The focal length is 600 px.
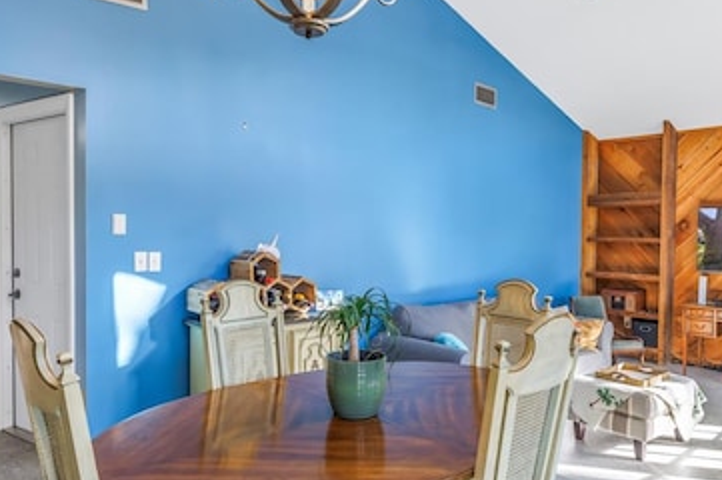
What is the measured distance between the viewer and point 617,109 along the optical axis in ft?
21.0

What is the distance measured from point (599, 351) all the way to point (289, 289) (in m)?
2.94

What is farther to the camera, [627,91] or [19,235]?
[627,91]

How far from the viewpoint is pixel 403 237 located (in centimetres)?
499

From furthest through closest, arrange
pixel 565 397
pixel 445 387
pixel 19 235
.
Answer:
pixel 19 235 > pixel 445 387 > pixel 565 397

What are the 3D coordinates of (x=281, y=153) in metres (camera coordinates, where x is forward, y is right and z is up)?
(4.20, -0.54, 0.59)

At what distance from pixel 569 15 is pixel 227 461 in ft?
16.0

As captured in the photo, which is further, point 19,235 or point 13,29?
point 19,235

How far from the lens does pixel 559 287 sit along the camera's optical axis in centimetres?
667

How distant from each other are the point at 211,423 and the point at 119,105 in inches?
90.2

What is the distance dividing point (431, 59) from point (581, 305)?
2945 millimetres

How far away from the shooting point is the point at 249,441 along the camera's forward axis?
170 cm

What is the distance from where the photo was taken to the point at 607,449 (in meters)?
3.79

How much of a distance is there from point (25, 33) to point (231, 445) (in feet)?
8.45

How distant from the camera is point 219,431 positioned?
1781 mm

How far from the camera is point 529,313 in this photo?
2.59 meters

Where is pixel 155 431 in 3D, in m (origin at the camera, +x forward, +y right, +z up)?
(1.79, -0.61, -0.57)

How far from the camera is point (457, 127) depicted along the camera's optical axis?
17.9ft

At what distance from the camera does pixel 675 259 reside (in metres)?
6.50

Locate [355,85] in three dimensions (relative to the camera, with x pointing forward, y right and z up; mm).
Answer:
(4653, -35, 1171)

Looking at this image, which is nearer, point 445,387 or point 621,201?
point 445,387

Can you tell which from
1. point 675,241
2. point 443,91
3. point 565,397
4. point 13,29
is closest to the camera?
point 565,397

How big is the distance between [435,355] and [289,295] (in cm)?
103
